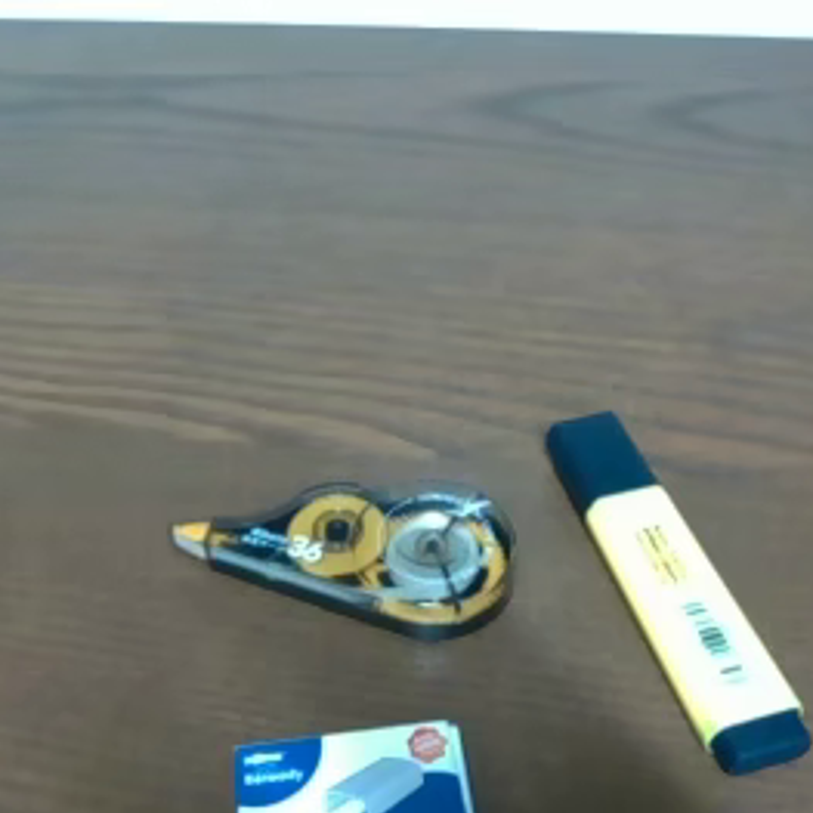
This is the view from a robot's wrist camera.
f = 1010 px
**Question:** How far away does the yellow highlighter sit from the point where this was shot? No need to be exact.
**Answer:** 24 cm.

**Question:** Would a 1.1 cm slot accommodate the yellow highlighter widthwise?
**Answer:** No.

